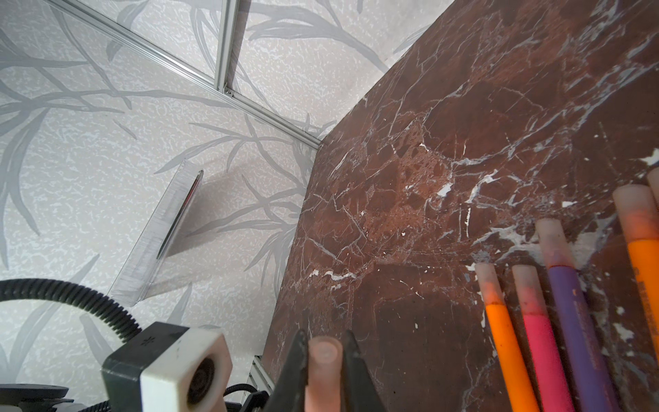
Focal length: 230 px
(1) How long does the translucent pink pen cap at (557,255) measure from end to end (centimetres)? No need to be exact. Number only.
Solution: 3
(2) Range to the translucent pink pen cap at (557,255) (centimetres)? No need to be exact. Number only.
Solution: 17
